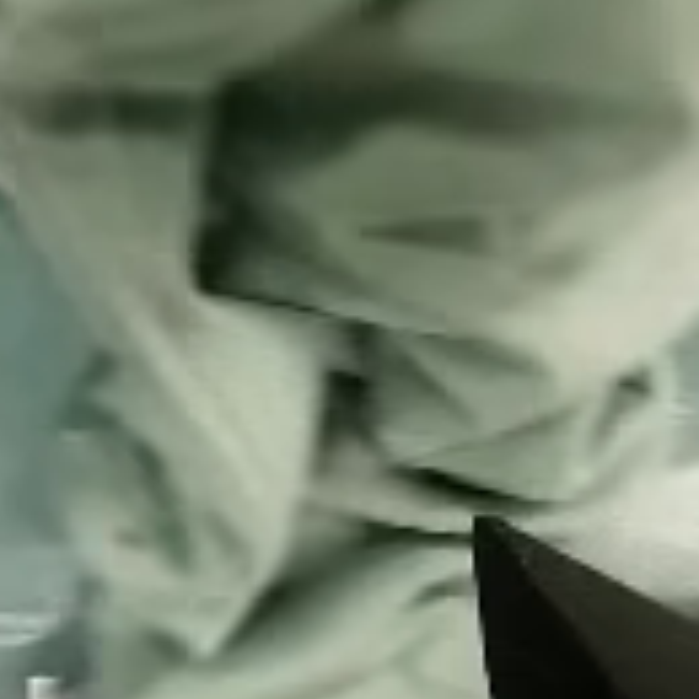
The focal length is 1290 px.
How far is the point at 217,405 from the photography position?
0.287m

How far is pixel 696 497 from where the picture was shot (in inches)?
15.67

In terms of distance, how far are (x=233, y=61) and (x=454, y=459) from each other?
0.120 meters

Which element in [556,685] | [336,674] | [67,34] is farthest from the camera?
[336,674]

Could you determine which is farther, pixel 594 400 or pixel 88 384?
pixel 594 400

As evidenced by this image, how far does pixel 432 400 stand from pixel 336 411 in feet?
0.090

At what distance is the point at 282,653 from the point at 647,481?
0.129 meters

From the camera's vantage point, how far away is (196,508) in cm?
29.2

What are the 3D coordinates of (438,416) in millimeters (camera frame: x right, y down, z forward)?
(22, 17, 331)

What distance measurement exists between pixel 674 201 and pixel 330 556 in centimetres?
14.0

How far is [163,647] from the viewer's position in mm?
296

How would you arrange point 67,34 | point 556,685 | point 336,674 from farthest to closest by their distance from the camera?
1. point 336,674
2. point 67,34
3. point 556,685

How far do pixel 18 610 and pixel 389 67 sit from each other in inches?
5.94

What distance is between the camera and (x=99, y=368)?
0.276 meters

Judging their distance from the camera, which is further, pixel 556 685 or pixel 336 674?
pixel 336 674

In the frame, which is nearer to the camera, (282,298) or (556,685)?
(556,685)

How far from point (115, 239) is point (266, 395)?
0.053 metres

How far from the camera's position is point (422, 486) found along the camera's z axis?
1.105ft

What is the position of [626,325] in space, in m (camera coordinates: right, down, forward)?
(0.076, -0.007, 0.363)

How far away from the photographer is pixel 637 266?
36.3 centimetres

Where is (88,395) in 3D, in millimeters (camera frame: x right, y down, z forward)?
(-56, 10, 275)

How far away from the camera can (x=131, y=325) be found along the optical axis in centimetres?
27.4

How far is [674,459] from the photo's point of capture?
39.0cm
